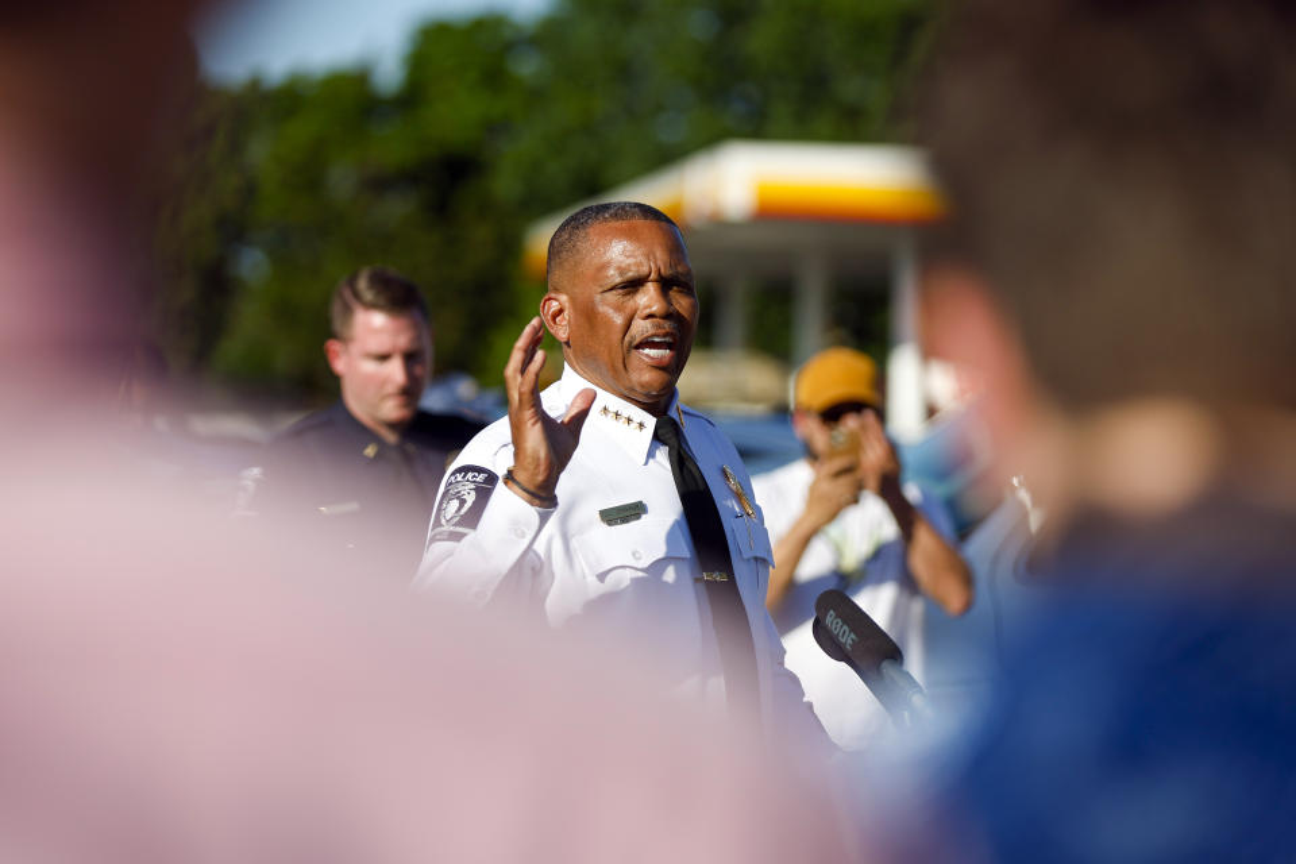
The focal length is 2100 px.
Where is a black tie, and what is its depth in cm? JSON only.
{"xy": [716, 573], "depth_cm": 255.1}
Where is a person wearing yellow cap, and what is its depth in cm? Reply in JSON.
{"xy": [852, 536], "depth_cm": 420.1}
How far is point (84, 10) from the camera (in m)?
1.452
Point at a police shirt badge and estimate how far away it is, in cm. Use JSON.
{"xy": [462, 502], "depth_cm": 244.5}
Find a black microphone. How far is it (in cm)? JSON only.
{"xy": [870, 656], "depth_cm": 214.3}
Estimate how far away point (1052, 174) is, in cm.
158.5
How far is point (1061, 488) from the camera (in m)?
1.611
